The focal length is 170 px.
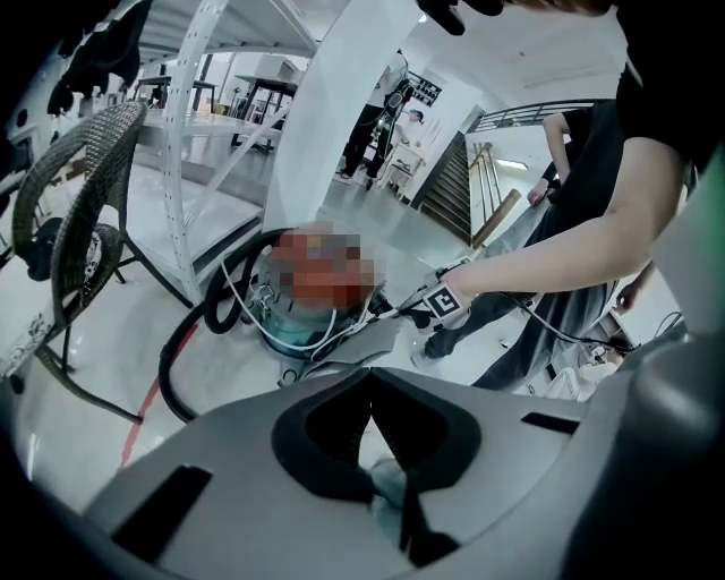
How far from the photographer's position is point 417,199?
237.8 cm

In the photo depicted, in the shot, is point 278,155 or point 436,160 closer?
point 278,155

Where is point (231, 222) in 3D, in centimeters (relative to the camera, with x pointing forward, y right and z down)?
(65.1, -61.9, -30.5)

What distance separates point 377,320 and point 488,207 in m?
3.54

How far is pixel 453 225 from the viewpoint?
2.74 metres

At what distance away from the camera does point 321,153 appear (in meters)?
0.56

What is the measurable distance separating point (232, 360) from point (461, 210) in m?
3.81

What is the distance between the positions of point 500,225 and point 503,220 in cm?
11.5

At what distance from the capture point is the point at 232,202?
2.435ft

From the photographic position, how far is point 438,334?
783mm

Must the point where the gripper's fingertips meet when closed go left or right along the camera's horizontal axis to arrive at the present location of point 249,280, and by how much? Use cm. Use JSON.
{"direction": "left", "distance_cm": 51.7}

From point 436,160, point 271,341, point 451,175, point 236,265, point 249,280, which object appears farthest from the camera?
point 451,175

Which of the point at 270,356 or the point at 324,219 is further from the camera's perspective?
the point at 324,219

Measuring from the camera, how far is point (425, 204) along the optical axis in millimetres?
2574

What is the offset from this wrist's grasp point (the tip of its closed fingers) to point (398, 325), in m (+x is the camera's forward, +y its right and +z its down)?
(0.299, 0.072, 0.038)

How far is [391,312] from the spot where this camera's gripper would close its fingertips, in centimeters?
33.7

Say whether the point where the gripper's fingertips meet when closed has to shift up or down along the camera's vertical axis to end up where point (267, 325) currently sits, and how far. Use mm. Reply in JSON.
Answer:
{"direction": "down", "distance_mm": 57}

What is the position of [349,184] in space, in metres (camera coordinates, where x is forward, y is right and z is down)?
(1.688, -0.171, -1.128)

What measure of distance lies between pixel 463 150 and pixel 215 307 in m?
5.91

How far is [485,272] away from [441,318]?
4.33 inches

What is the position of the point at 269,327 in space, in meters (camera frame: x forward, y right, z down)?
(0.463, -0.285, 0.118)

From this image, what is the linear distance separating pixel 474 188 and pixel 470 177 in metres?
0.49

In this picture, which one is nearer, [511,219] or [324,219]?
[324,219]

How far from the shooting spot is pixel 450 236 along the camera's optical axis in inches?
97.93

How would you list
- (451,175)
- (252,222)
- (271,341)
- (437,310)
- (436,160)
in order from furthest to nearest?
(451,175)
(436,160)
(252,222)
(271,341)
(437,310)

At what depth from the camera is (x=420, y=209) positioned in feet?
8.28

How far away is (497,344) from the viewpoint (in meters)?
1.38
